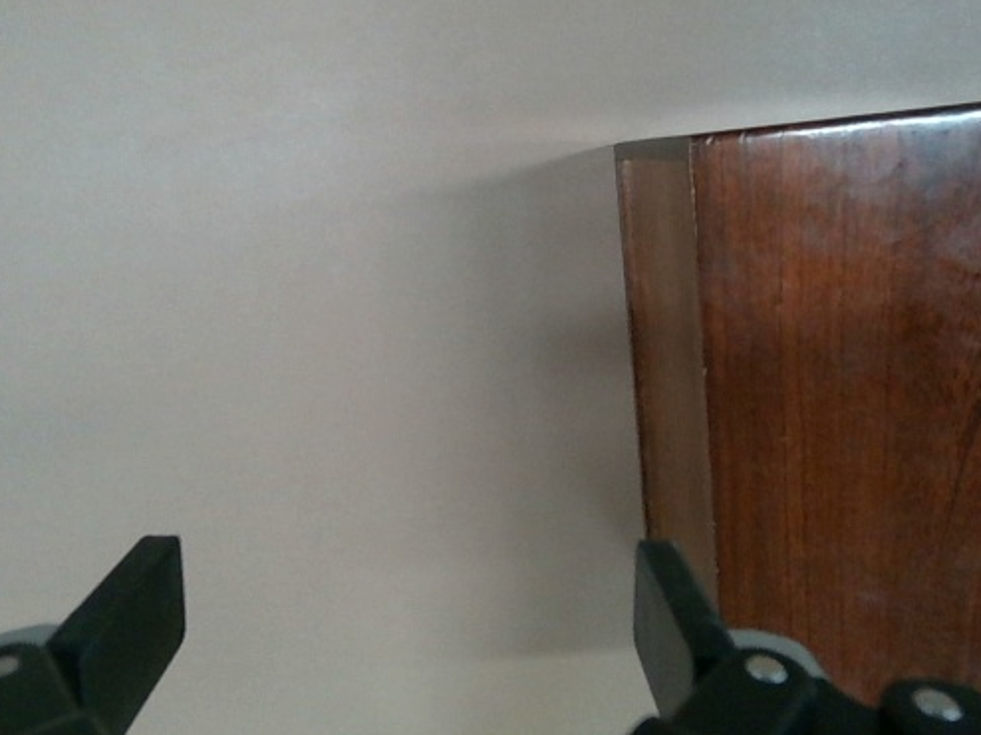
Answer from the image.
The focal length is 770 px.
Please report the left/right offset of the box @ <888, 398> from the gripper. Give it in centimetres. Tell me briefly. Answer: 22 centimetres right or so.
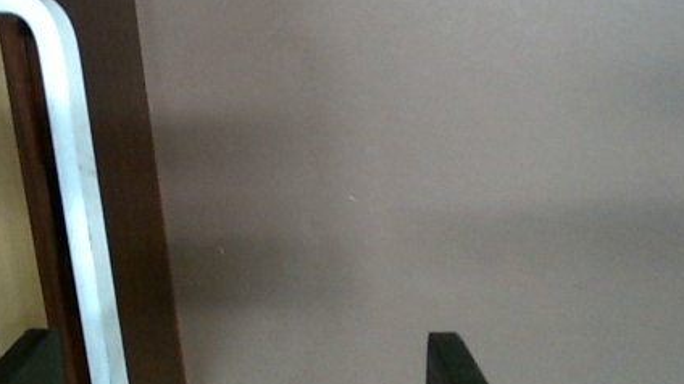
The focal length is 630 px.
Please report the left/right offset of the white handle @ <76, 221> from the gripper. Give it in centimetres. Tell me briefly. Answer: 5 centimetres left or so.
